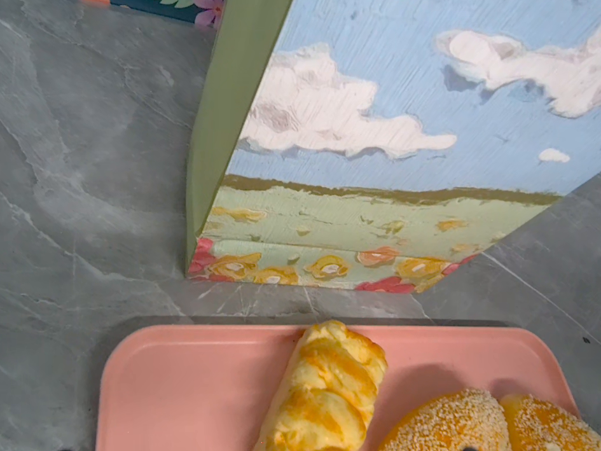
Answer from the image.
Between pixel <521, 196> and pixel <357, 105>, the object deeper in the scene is pixel <521, 196>.
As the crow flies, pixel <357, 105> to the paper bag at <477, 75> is 5.0 centimetres.
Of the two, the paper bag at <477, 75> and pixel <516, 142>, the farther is pixel <516, 142>.
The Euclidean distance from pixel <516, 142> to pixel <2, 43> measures 39.8 centimetres.
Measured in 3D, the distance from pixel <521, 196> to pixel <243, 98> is 18.0 centimetres.
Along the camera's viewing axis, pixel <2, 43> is 34.7 centimetres out.
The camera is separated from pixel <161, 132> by 36.7 centimetres.
